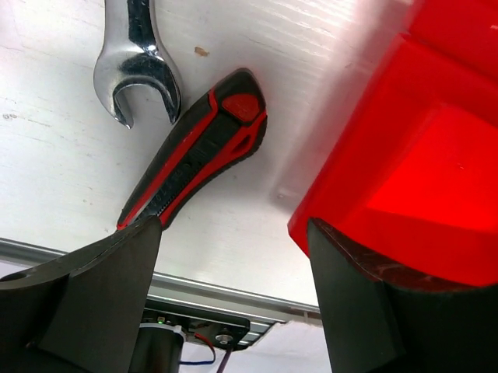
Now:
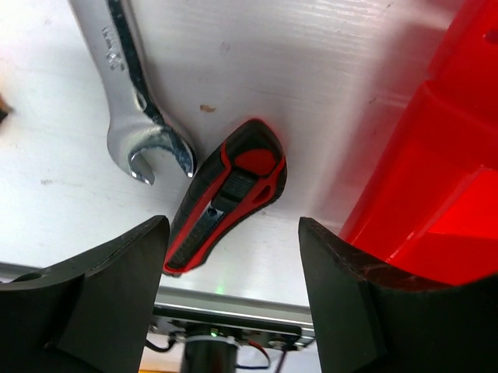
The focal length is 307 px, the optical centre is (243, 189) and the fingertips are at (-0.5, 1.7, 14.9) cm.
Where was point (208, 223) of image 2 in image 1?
[183, 174]
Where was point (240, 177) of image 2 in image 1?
[223, 122]
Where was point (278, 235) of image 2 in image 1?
[245, 205]
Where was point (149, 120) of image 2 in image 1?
[144, 51]
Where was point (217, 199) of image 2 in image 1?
[197, 146]
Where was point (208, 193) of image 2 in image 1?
[189, 138]
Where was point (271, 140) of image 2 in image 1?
[258, 88]
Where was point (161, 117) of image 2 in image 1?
[157, 50]
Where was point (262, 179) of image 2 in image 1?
[244, 127]
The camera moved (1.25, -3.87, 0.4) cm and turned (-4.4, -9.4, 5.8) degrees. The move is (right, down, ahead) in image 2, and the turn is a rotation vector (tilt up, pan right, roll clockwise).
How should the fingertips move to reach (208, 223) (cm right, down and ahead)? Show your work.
Same point in image 1: (183, 174)
Lens distortion: small
With the camera's turn undone = (183, 174) rotated by (4.4, 9.4, -5.8) degrees = (231, 154)
Disparity in y = 154 - 223 = -69 px
Pixels from centre = 154 - 189 = -35 px
Depth = (focal length * move down - pixels from centre * move ahead) / disparity = (307 * (-3.87) - (-35) * 0.4) / (-69) = (-1188.09 - (-14)) / (-69) = -1174.09 / (-69) = 17.0 cm
Right of the camera = (x - centre x) * depth / focal length = (208 - 243) * 17.0 / 307 = -1.9 cm
Down from the camera = (y - centre y) * depth / focal length = (223 - 189) * 17.0 / 307 = 1.9 cm
From the fingertips = (right, down, depth) - fingertips = (-1.9, 1.9, 17.0) - (-0.5, 1.7, 14.9) = (-1.4, 0.2, 2.1) cm
Between the fingers? maybe
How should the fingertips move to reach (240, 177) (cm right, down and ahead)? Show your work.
Same point in image 1: (223, 122)
Lens distortion: small
With the camera's turn undone = (223, 122) rotated by (4.4, 9.4, -5.8) degrees = (265, 97)
Disparity in y = 97 - 177 = -80 px
Pixels from centre = 97 - 189 = -92 px
Depth = (focal length * move down - pixels from centre * move ahead) / disparity = (307 * (-3.87) - (-92) * 0.4) / (-80) = (-1188.09 - (-36.8)) / (-80) = -1151.29 / (-80) = 14.4 cm
Right of the camera = (x - centre x) * depth / focal length = (240 - 243) * 14.4 / 307 = -0.1 cm
Down from the camera = (y - centre y) * depth / focal length = (177 - 189) * 14.4 / 307 = -0.6 cm
From the fingertips = (right, down, depth) - fingertips = (-0.1, -0.6, 14.4) - (-0.5, 1.7, 14.9) = (0.4, -2.3, -0.5) cm
Between the fingers? no
